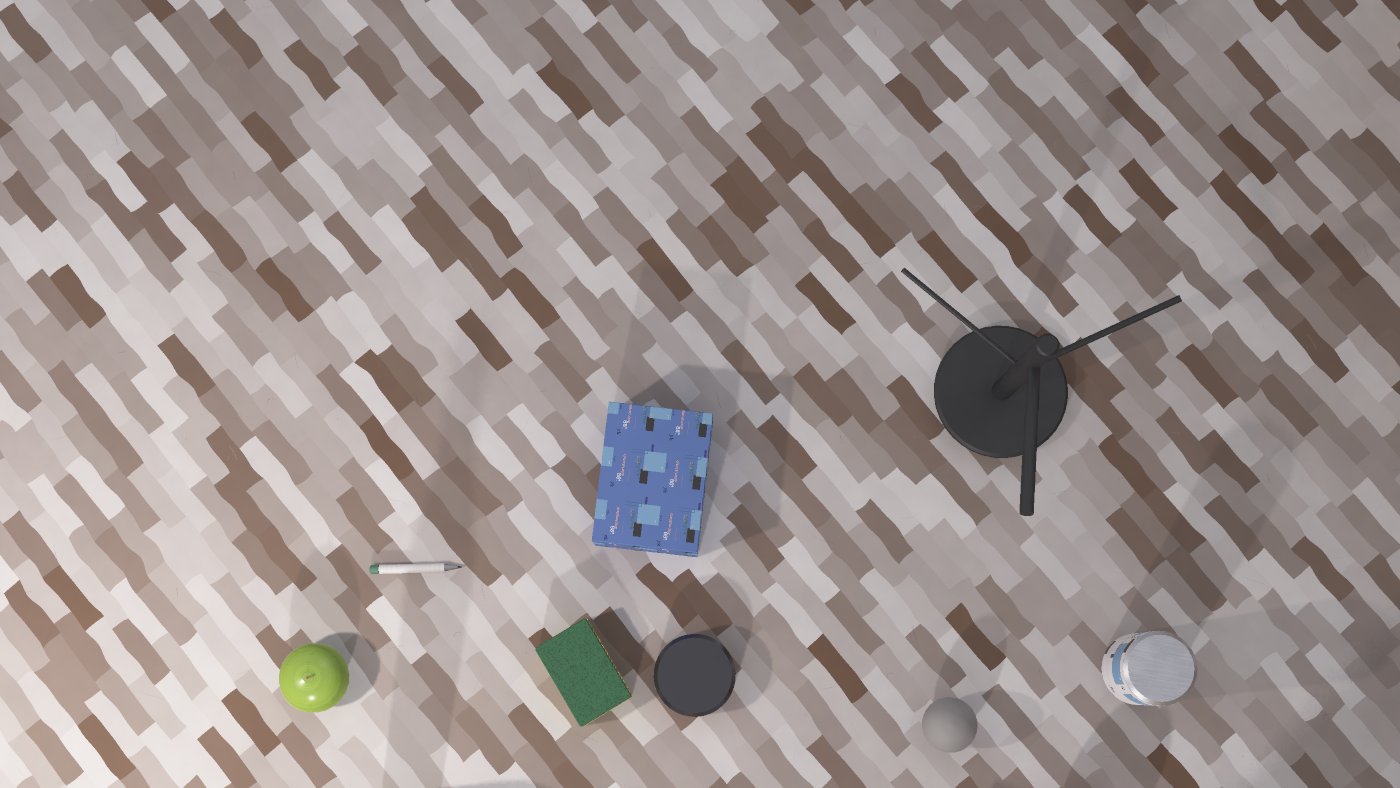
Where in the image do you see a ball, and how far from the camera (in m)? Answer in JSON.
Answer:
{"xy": [949, 724], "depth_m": 1.904}

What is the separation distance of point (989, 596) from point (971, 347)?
266 mm

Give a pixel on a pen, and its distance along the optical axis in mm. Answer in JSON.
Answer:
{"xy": [411, 568], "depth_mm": 1977}

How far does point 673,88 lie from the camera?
2.067 metres

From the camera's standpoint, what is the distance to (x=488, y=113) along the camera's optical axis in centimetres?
206.3

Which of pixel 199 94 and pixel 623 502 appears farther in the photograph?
pixel 199 94

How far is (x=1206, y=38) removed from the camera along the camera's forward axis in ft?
6.806

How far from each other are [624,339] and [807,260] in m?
0.217

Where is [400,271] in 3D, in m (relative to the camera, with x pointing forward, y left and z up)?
(2.036, 0.326, 0.133)

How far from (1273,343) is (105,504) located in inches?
49.80

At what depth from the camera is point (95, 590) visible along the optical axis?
1.983m

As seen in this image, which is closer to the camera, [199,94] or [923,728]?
[923,728]

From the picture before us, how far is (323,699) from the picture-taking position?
1910mm

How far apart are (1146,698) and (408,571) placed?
76.9 cm

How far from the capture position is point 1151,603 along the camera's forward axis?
197.9cm

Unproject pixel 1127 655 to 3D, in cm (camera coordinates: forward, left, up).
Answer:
(186.4, -42.5, -26.0)

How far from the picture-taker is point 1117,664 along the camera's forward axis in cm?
189.0

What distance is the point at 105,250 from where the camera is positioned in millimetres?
2040
